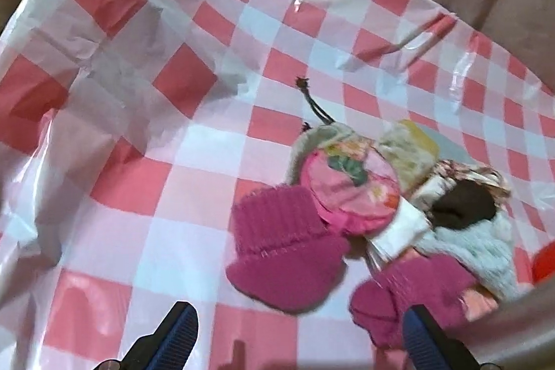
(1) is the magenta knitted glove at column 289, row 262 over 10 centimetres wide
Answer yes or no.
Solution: No
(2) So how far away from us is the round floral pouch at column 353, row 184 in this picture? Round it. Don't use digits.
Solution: Twenty-one centimetres
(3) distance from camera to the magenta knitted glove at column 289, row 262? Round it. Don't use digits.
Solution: Eighteen centimetres
